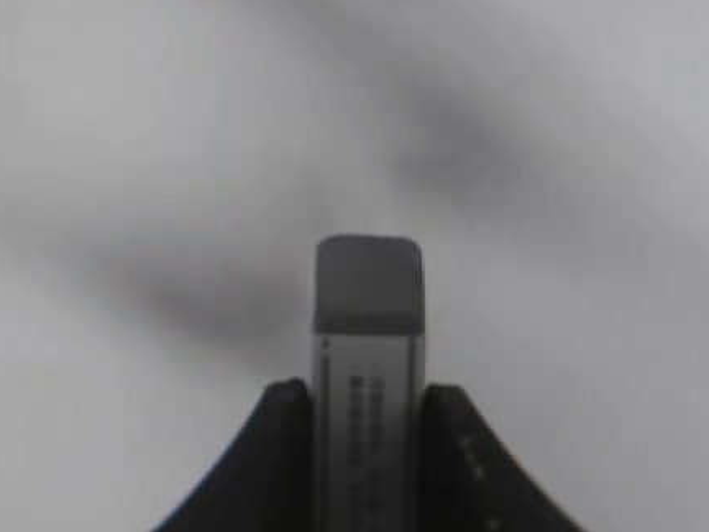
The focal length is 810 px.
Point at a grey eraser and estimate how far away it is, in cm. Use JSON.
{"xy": [370, 275], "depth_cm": 11.2}
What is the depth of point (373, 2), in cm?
17.0
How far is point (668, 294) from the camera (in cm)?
19.6
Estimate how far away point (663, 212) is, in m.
0.191
